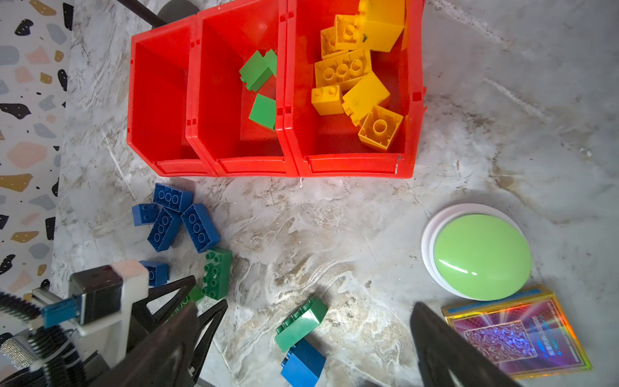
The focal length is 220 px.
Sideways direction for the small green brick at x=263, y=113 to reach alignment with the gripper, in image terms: right.
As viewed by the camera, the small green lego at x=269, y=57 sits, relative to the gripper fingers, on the left.
